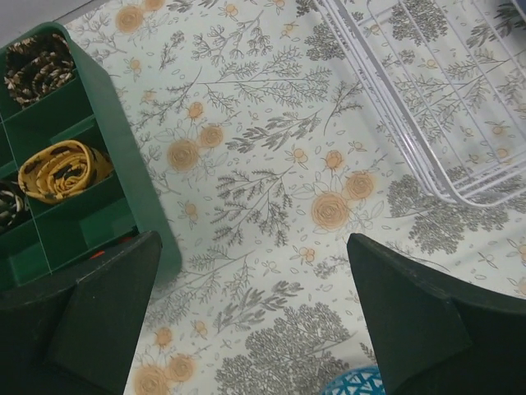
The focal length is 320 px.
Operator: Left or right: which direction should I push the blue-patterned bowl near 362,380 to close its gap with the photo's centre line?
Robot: left
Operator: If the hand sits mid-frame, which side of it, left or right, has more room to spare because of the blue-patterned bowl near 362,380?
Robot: left
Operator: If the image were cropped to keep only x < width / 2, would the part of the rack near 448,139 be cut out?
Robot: yes
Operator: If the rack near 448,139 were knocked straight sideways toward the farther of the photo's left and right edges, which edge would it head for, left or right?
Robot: left
